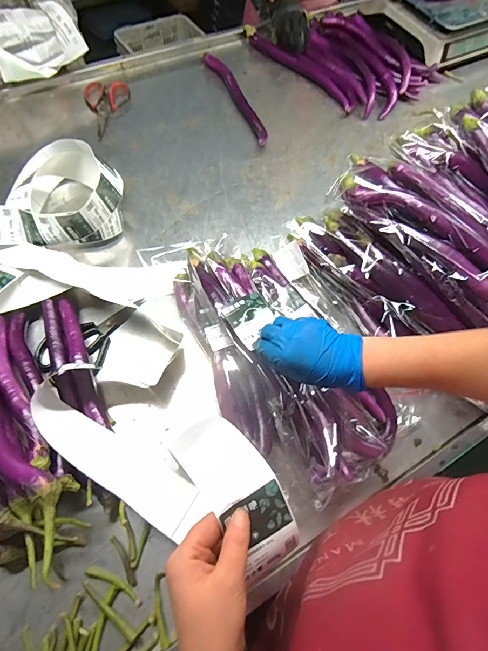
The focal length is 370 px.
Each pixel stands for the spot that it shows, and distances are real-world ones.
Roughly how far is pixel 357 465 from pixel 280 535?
0.198m

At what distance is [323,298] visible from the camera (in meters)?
0.623

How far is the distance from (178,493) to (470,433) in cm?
40.7

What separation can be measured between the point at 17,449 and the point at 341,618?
0.392 m

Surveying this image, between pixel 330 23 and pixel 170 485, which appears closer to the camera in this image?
pixel 170 485

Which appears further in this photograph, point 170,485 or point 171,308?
point 171,308

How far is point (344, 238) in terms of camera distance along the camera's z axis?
572 millimetres

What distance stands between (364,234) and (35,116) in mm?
812

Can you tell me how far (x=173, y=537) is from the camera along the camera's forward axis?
17.07 inches

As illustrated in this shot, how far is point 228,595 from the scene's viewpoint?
260 mm

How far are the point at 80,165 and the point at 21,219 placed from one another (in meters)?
0.151

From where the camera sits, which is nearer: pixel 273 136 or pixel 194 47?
pixel 273 136

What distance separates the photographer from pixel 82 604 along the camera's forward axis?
1.421ft

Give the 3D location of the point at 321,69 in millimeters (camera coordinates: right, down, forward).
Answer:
(195, -645, 934)

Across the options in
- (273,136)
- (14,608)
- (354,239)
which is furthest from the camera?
(273,136)

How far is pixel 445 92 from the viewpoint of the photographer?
0.953m

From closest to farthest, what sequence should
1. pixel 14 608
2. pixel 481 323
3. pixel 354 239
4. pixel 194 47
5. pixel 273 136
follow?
1. pixel 14 608
2. pixel 481 323
3. pixel 354 239
4. pixel 273 136
5. pixel 194 47

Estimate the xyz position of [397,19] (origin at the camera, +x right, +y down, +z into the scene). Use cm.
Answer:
(41.1, -81.9, 99.2)

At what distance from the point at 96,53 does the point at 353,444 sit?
108.12 inches

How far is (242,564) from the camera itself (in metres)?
0.275

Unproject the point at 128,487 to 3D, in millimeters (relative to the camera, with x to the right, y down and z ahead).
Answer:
(-139, 194, 443)

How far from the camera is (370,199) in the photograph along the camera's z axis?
0.547 meters

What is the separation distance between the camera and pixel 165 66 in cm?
92.5
